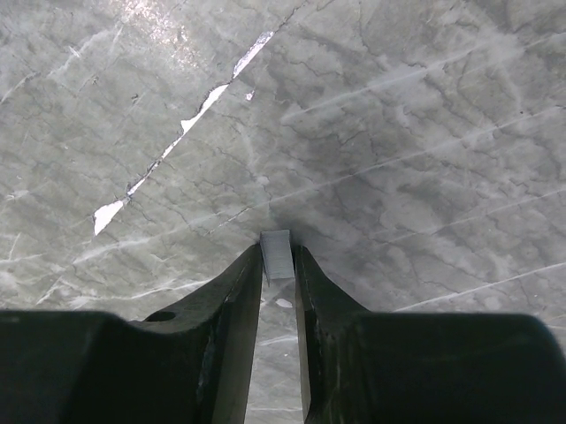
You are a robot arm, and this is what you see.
| lens-to-spot at column 85, row 47 distance (centimetres) | 11.0 |
| the spot at column 329, row 36 vs the spot at column 493, row 229 farther | spot at column 493, row 229 |
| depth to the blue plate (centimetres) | Blue plate not found |
